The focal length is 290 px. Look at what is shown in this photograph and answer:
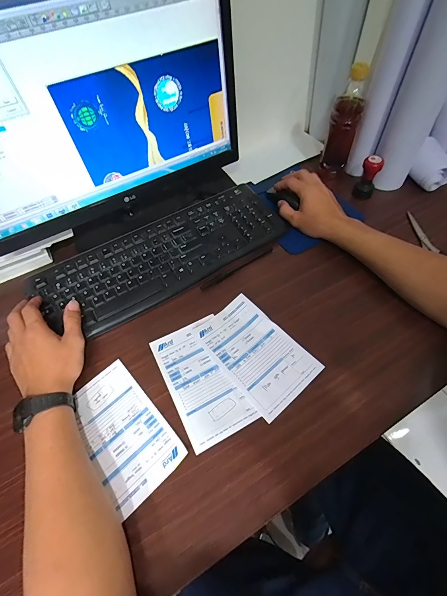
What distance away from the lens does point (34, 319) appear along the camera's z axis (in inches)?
15.34

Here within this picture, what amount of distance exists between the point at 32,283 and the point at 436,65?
0.83 meters

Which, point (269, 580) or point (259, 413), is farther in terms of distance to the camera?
point (269, 580)

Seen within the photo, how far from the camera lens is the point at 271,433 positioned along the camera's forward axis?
13.63 inches

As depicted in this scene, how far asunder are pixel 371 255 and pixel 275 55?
0.46 meters

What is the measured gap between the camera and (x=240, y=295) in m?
0.46

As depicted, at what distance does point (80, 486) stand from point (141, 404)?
105 mm

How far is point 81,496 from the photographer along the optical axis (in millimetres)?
289

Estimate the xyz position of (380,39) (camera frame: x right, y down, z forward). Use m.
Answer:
(0.259, -0.425, 0.478)

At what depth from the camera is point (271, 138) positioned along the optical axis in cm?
70.5

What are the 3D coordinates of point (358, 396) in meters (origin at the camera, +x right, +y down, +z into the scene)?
(0.174, 0.126, 0.373)

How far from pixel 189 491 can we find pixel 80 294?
0.32 meters

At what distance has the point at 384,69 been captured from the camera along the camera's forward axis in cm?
49.3

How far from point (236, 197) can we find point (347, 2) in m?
0.37

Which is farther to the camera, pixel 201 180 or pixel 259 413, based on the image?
pixel 201 180

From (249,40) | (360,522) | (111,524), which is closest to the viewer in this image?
(111,524)

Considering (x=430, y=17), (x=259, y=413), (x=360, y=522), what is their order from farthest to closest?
(x=360, y=522) → (x=430, y=17) → (x=259, y=413)

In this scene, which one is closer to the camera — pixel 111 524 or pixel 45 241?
pixel 111 524

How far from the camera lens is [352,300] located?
456mm

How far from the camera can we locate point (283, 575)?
41.2 cm

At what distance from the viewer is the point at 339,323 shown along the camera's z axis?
441 mm

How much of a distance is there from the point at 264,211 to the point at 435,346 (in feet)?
1.13

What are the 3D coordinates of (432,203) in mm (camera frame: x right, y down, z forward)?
(386, -174, 534)
